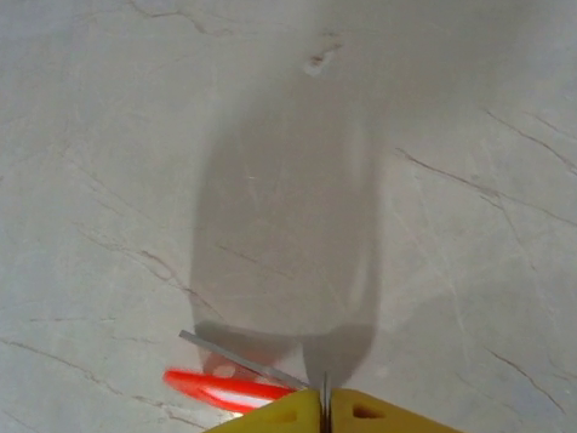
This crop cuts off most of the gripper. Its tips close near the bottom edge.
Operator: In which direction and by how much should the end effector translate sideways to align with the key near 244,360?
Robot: 21mm left
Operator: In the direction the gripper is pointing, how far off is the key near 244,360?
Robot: about 30mm
